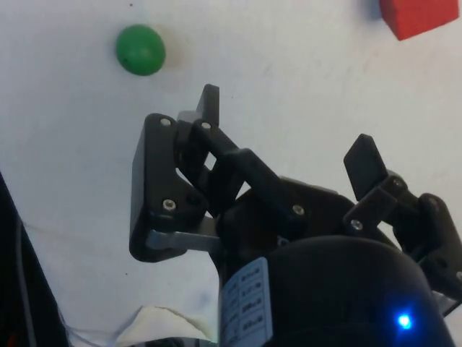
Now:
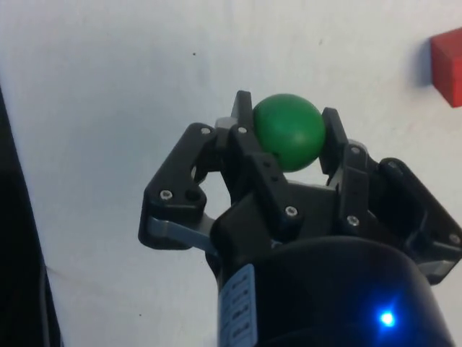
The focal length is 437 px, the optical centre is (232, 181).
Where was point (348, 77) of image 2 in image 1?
[294, 15]
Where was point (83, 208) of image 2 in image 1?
[48, 166]
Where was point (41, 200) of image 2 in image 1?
[6, 160]
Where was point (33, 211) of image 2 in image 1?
[1, 171]
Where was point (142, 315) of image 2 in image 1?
[125, 268]
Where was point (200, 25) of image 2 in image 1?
out of view
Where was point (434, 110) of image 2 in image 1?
[388, 46]
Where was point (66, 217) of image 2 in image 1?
[33, 176]
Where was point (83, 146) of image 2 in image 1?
[37, 103]
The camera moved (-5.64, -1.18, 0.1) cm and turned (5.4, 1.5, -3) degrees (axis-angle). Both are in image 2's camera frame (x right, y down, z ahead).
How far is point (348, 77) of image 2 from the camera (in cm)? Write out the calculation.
Same point in image 1: (294, 15)
Lens distortion: small
With the camera's turn undone = (294, 15) rotated by (-5.4, -1.5, 3) degrees = (288, 64)
Parallax in x = 288 − 348 = -60 px
Pixels from centre = 288 − 232 = 56 px
Depth = (focal length × move right − pixels from centre × move ahead) / parallax = (437 × (-5.64) − 56 × 0.1) / (-60) = (-2464.68 − 5.6) / (-60) = -2470.28 / (-60) = 41.2 cm
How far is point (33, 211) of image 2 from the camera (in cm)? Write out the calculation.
Same point in image 1: (1, 171)
Lens distortion: small
With the camera's turn undone = (1, 171) rotated by (-5.4, -1.5, 3) degrees = (-14, 200)
Parallax in x = -14 − 33 = -47 px
Pixels from centre = -14 − 232 = -246 px
Depth = (focal length × move right − pixels from centre × move ahead) / parallax = (437 × (-5.64) − (-246) × 0.1) / (-47) = (-2464.68 − (-24.6)) / (-47) = -2440.08 / (-47) = 51.9 cm
